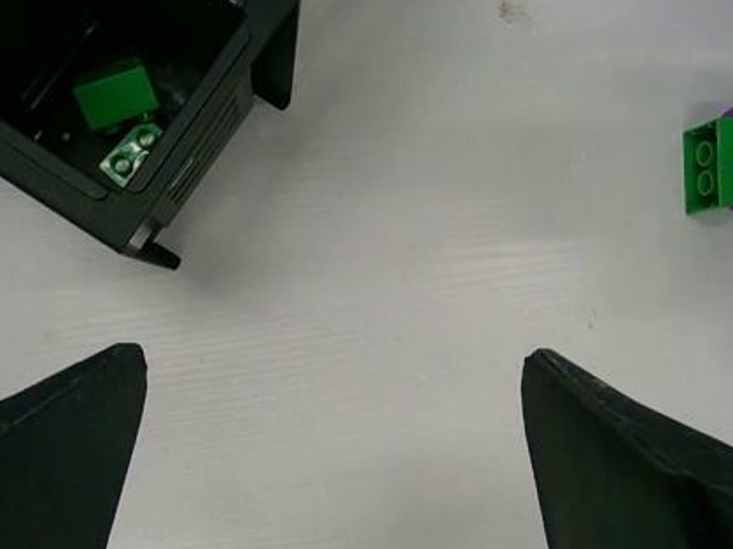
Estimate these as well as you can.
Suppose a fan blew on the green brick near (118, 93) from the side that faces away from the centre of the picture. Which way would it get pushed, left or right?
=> right
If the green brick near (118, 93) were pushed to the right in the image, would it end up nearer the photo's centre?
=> yes
